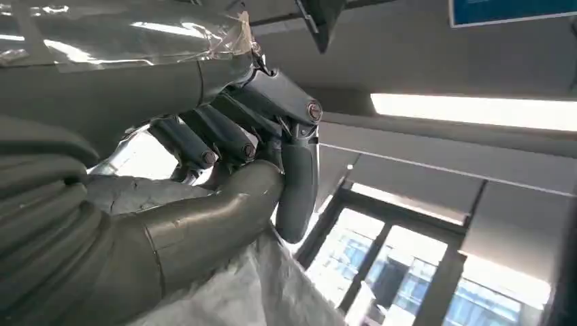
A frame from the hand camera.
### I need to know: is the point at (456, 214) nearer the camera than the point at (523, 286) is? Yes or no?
No.

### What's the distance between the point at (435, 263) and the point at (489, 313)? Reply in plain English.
Approximately 36 cm.

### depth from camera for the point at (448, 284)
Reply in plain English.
Its depth is about 174 cm.

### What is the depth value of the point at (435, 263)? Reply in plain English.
About 184 cm from the camera.

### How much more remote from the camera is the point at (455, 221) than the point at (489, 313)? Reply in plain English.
Around 30 cm deeper.

